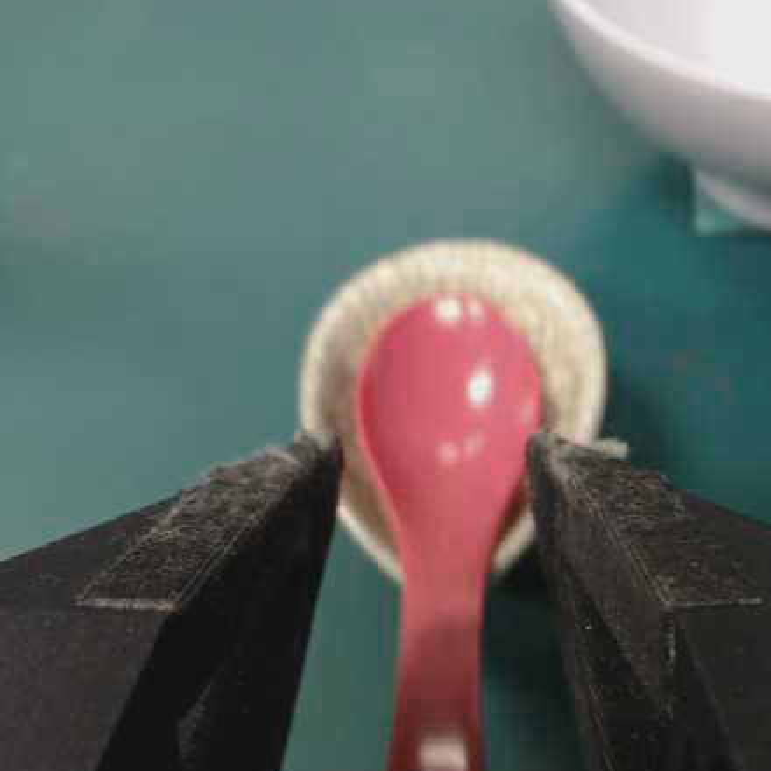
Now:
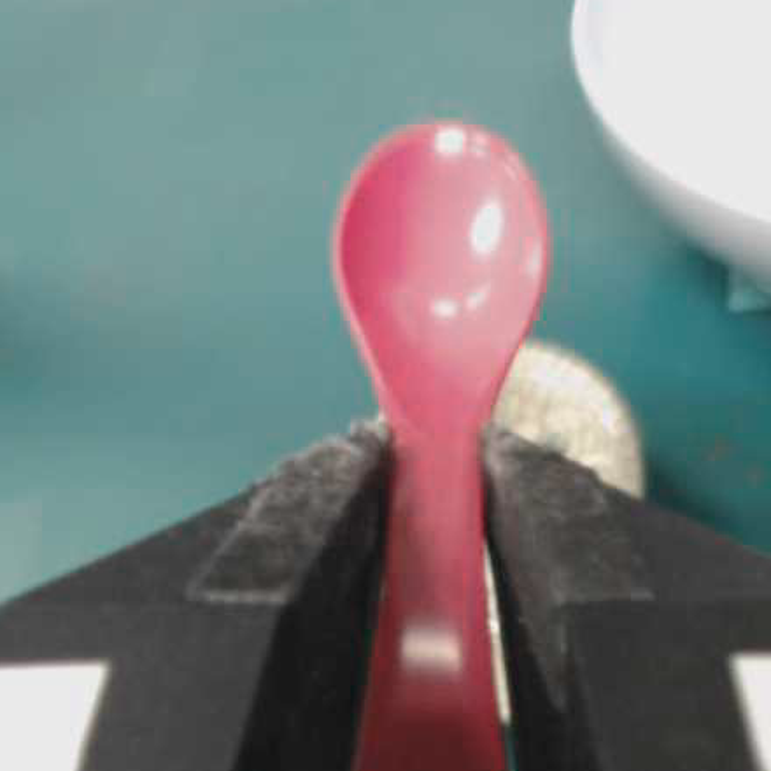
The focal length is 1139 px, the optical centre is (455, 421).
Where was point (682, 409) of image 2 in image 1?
[648, 326]
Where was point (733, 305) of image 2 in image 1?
[699, 228]
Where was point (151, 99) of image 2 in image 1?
[102, 43]
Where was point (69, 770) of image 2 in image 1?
on the gripper
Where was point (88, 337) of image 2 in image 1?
[28, 266]
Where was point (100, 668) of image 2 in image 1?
on the gripper
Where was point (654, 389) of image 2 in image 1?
[619, 308]
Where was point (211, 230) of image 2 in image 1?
[160, 164]
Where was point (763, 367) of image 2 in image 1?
[731, 285]
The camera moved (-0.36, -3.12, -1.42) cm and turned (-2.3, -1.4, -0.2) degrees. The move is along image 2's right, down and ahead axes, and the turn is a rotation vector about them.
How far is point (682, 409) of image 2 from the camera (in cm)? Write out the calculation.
Same point in image 1: (648, 326)
Lens distortion: small
Without the rotation = (648, 326) rotated by (2.3, 1.4, 0.2) degrees = (678, 280)
Parallax in y = 280 - 409 = -129 px
Pixels from centre = 280 - 421 = -141 px
Depth = (focal length * move down - pixels from centre * move ahead) / parallax = (1139 * (-3.12) - (-141) * (-1.42)) / (-129) = (-3553.68 - 200.22) / (-129) = -3753.9 / (-129) = 29.1 cm
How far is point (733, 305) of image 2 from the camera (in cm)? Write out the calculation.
Same point in image 1: (699, 228)
Lens distortion: small
Without the rotation = (699, 228) rotated by (2.3, 1.4, 0.2) degrees = (731, 180)
Parallax in y = 180 - 305 = -125 px
Pixels from centre = 180 - 421 = -241 px
Depth = (focal length * move down - pixels from centre * move ahead) / parallax = (1139 * (-3.12) - (-241) * (-1.42)) / (-125) = (-3553.68 - 342.22) / (-125) = -3895.9 / (-125) = 31.2 cm
